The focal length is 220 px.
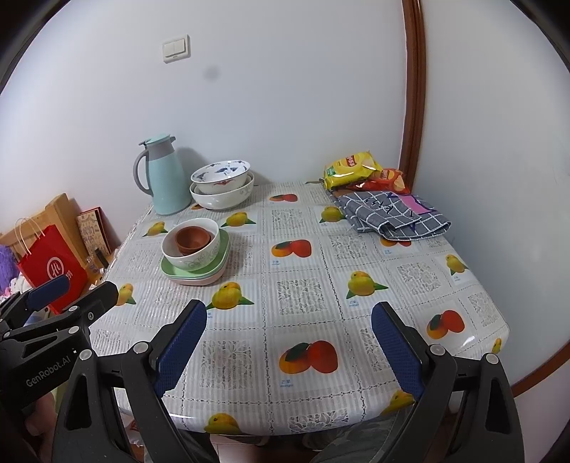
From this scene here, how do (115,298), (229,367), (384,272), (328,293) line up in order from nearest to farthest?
(115,298) → (229,367) → (328,293) → (384,272)

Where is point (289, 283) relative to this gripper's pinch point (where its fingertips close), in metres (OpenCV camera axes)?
(-0.001, 0.037, 0.265)

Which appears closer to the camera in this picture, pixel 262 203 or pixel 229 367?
pixel 229 367

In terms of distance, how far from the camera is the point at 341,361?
0.899 ft

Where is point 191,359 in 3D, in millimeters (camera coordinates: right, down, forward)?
(-147, 175, 273)

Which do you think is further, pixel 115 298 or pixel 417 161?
pixel 417 161

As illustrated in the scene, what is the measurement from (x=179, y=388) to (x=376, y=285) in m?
0.37

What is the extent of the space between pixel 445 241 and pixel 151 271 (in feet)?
2.34

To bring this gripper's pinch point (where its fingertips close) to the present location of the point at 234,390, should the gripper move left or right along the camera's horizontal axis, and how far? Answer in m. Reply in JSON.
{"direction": "left", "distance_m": 0.075}

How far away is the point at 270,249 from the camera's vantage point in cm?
46.6

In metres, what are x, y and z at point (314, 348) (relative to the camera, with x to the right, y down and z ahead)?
(0.035, 0.154, 0.293)

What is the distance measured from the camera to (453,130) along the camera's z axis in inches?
18.46

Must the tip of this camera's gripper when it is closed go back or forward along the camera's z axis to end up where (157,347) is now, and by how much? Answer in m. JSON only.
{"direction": "back", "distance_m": 0.060}

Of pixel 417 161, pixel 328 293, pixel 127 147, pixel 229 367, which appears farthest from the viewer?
pixel 417 161

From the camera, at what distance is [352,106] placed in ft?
2.02

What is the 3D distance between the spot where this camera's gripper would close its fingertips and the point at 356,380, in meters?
0.21

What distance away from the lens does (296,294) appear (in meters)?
0.38

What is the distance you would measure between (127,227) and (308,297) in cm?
82.7

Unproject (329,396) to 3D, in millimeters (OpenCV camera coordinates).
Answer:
(52, 202, 234)

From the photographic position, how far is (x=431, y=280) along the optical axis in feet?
1.22

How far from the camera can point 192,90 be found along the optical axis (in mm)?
512

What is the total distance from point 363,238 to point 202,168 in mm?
518

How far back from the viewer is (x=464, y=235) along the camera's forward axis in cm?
51.5

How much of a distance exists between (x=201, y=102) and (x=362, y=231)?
23.90 inches

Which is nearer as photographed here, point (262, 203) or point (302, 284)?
point (302, 284)

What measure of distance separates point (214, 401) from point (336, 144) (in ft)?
2.53

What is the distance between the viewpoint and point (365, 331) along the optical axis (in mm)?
309
